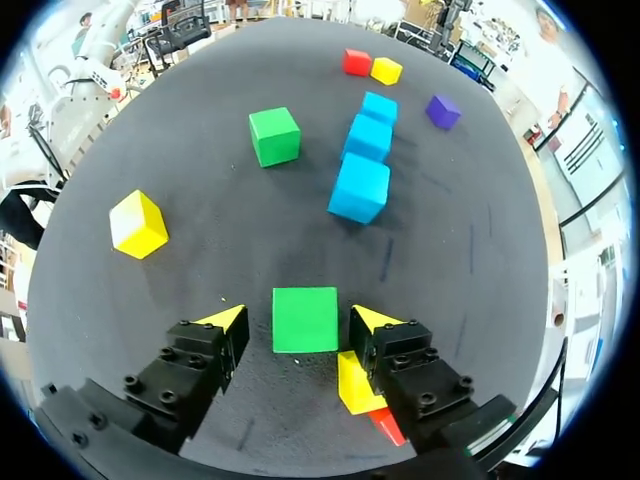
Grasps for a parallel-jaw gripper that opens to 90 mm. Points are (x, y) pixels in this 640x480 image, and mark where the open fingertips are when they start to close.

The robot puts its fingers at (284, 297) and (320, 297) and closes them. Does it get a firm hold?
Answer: No

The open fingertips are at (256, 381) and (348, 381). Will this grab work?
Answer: No

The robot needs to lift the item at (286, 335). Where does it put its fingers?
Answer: [[255, 316], [348, 316]]

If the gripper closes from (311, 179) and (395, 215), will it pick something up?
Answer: Yes

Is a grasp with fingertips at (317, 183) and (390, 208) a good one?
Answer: Yes

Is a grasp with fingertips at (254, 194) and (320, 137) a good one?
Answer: No

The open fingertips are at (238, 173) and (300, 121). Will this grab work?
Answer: Yes

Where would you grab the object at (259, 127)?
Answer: [[241, 152], [305, 136]]

